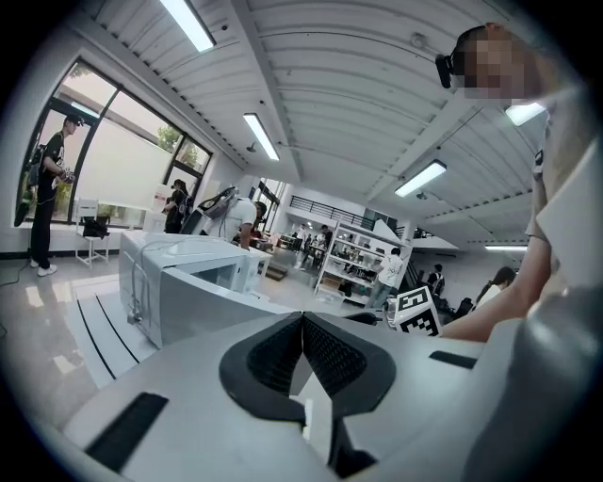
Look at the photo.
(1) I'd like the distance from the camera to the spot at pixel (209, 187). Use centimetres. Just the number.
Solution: 296.7
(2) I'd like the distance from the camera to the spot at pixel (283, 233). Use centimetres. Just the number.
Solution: 496.4
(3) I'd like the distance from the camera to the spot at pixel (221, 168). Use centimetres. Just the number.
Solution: 323.0
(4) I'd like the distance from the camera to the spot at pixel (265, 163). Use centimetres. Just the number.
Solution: 365.4
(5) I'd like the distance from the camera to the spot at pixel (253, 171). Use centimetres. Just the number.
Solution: 397.1
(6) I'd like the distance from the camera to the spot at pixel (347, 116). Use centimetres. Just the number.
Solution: 145.6
